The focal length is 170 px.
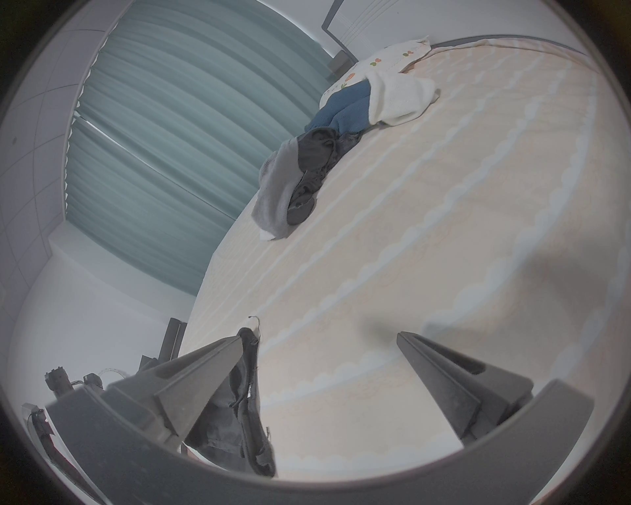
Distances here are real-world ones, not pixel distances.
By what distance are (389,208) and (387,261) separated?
0.066 meters

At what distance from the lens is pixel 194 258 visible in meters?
1.915

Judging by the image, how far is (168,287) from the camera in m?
2.060

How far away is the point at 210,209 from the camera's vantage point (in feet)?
5.091

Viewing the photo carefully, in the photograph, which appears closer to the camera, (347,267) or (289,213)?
(347,267)

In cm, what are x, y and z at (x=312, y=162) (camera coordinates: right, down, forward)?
(-0.6, -19.1, 33.8)

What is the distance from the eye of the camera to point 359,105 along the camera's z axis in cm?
25.2

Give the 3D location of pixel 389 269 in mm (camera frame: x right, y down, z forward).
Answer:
(68, 15, 149)

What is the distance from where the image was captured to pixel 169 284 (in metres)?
2.096

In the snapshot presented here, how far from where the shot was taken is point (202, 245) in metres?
1.820

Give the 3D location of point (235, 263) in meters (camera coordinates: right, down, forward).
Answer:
(-0.291, 0.040, 0.592)

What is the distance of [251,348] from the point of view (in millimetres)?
238

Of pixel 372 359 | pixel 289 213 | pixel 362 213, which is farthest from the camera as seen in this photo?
pixel 289 213

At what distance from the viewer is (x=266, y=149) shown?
4.262 ft

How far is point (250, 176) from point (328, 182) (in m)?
1.367

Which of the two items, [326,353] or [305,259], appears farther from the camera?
[305,259]

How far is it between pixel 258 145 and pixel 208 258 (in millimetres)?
1491

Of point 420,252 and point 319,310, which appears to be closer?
point 420,252

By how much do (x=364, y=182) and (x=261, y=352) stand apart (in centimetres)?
30.3

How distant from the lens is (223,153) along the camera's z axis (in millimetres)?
1243

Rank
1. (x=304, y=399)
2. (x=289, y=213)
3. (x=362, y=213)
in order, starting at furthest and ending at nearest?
(x=289, y=213) → (x=362, y=213) → (x=304, y=399)

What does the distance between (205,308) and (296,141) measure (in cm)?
77.6

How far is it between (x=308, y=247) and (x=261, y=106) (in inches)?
57.61
